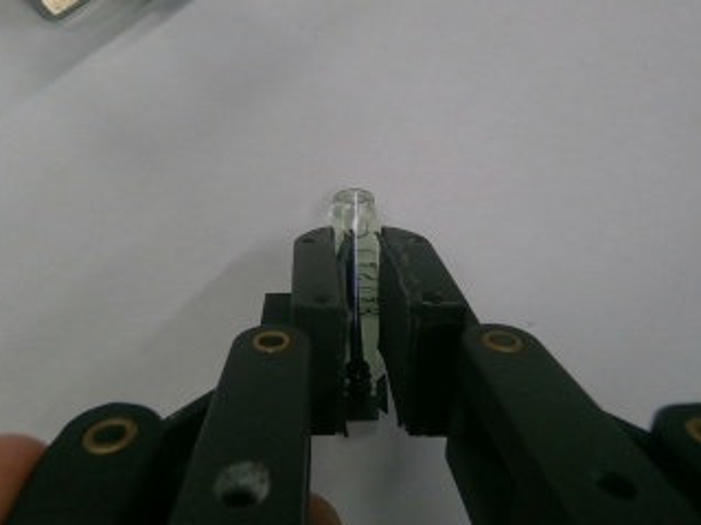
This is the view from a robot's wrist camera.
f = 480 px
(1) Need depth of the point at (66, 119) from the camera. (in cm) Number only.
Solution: 12.0
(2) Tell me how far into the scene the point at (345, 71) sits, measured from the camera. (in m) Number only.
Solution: 0.134
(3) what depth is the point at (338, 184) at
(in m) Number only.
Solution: 0.123
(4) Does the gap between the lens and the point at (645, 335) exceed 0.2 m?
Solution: no
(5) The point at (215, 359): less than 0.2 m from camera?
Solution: yes
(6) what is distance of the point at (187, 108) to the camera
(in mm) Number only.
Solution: 125
